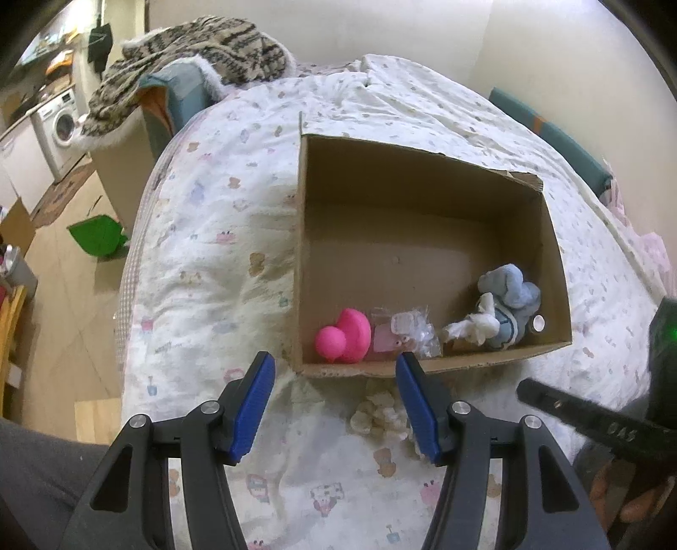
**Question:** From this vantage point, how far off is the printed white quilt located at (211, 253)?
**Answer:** Looks like 271 mm.

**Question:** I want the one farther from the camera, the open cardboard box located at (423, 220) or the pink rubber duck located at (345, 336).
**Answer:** The open cardboard box sits farther back.

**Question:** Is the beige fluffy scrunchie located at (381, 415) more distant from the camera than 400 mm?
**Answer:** Nope.

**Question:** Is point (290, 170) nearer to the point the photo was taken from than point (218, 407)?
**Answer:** Nope.

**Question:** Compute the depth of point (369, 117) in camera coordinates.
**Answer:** Its depth is about 663 mm.

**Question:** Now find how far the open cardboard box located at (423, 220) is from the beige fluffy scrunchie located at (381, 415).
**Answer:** That's roughly 228 mm.

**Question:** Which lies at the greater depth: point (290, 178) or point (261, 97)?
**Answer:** Point (261, 97) lies farther out.

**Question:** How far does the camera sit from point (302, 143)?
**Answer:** Approximately 186 mm.

